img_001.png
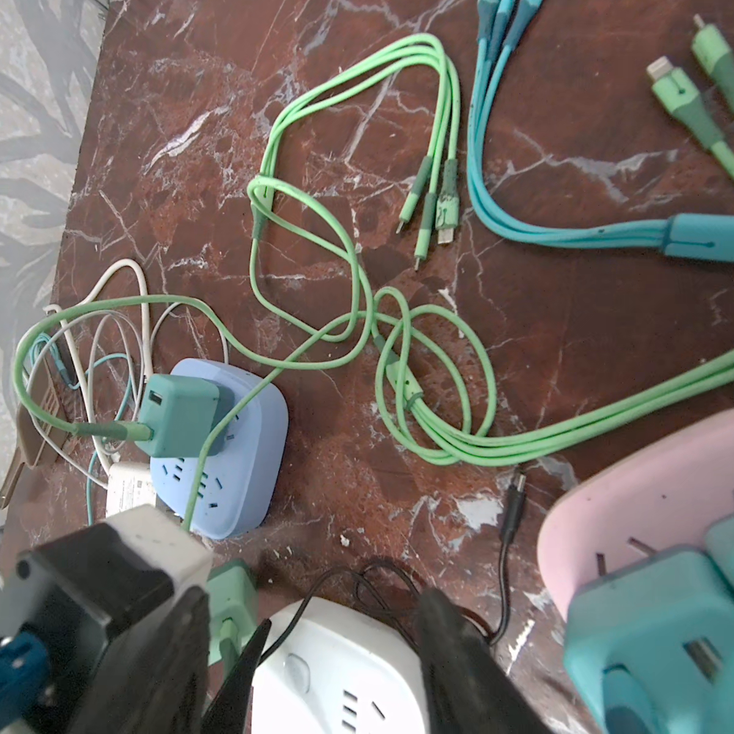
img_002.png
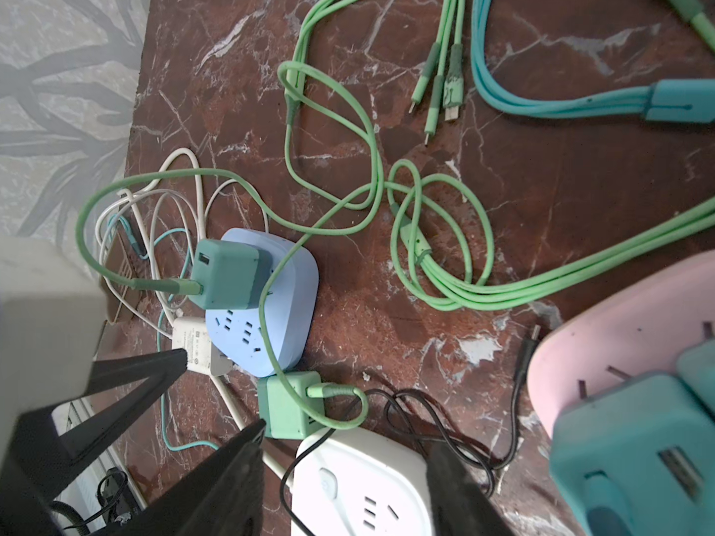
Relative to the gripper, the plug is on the left.
